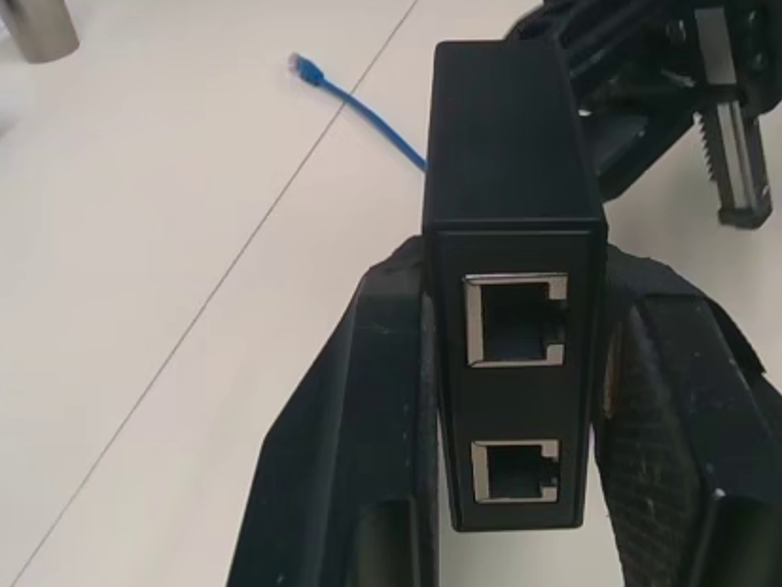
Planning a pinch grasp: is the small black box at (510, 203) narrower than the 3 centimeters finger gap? Yep
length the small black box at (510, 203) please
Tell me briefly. About 7.3 centimeters, I think.
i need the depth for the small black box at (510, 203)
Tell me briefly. It's 8.4 centimeters away.
